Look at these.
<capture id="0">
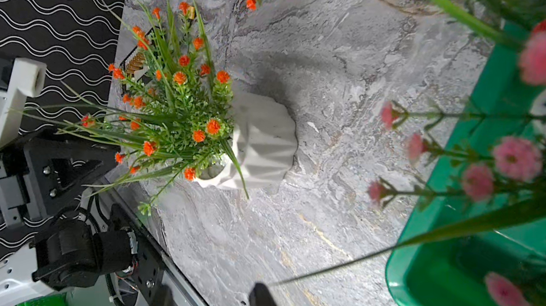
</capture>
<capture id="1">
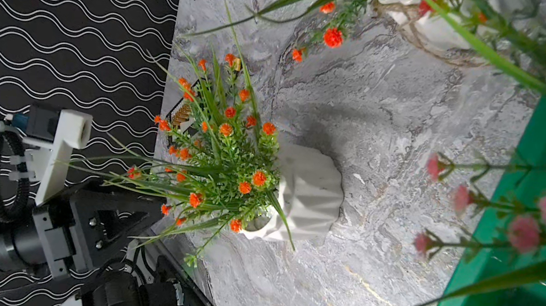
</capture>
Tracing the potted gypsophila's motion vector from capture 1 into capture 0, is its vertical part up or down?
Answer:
Up.
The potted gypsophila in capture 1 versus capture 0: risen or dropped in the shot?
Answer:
Dropped.
